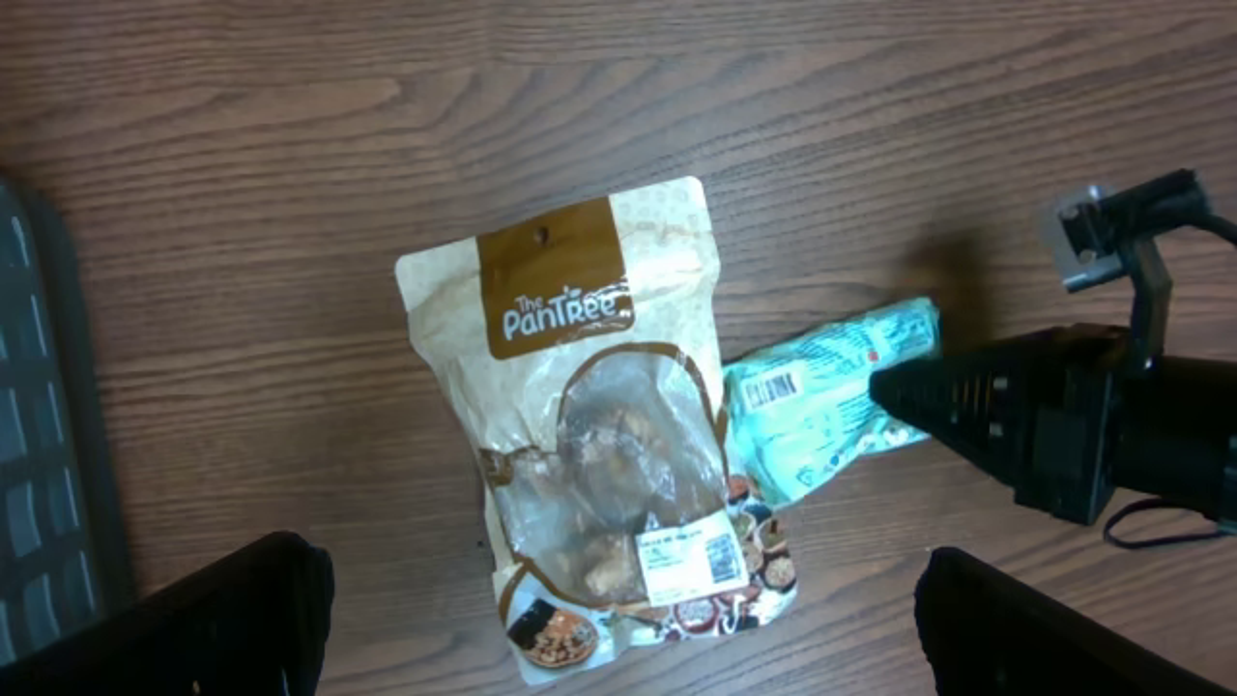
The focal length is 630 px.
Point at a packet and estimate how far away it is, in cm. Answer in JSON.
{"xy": [822, 395], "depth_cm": 31.9}
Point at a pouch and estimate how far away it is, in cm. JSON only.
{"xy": [602, 426], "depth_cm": 30.0}
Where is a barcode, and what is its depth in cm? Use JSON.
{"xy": [772, 389], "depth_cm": 31.9}
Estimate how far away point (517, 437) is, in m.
0.297
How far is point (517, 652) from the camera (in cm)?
31.1
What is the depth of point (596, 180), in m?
0.322
